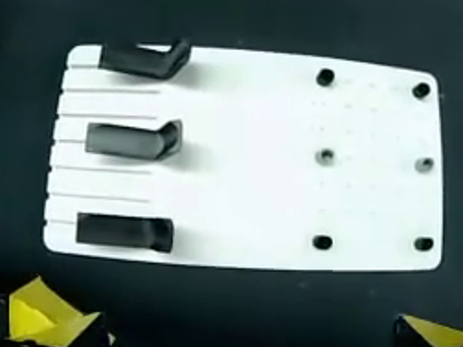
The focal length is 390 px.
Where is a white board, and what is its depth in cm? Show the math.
Position in the image: (250, 190)
Endpoints: (241, 266), (256, 52)
Apparent span = √((256 − 241)² + (266 − 52)²) = 215 px
Physical span ≈ 15.7 cm
Distance = focal length × physical span ÷ apparent span = 390 × 15.7 ÷ 215 = 28.5 cm
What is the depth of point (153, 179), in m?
0.265
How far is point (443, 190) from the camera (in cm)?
28.8
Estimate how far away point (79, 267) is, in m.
0.260
